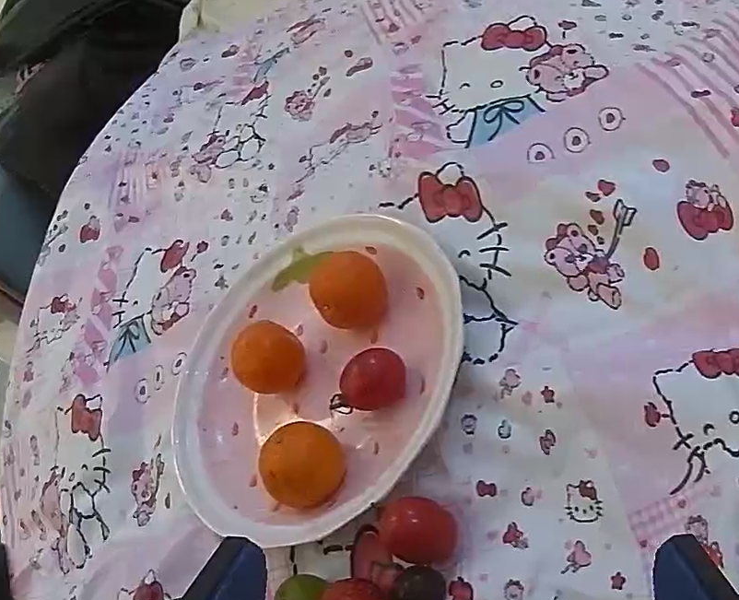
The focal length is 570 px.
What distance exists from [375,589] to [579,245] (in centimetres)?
18.3

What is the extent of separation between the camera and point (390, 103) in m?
0.418

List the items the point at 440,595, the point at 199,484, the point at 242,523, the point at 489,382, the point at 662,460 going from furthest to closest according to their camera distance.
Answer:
the point at 199,484 > the point at 242,523 > the point at 489,382 > the point at 440,595 > the point at 662,460

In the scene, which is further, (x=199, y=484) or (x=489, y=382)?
(x=199, y=484)

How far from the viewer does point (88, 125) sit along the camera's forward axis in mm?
851

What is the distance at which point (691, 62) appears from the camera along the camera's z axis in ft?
0.861

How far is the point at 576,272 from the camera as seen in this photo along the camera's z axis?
0.834 ft

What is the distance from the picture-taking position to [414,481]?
0.821 ft

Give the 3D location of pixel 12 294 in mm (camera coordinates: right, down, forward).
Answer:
(-435, -25, 592)

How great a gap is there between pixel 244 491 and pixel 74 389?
0.735 feet

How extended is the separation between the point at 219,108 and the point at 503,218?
44.1cm

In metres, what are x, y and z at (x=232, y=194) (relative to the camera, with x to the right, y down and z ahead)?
(-0.121, -0.095, 0.487)

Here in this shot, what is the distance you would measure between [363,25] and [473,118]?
25.2 cm

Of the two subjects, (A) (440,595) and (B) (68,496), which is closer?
(A) (440,595)

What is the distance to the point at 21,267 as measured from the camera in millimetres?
605

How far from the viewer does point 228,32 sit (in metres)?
0.832

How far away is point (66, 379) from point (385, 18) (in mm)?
436

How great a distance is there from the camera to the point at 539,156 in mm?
296

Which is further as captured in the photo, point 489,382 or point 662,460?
point 489,382

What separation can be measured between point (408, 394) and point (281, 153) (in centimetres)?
27.9

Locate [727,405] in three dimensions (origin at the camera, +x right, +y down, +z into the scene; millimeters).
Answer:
(130, 35, 175)

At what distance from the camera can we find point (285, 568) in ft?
0.887

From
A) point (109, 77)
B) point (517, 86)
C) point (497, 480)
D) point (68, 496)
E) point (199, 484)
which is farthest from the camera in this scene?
point (109, 77)
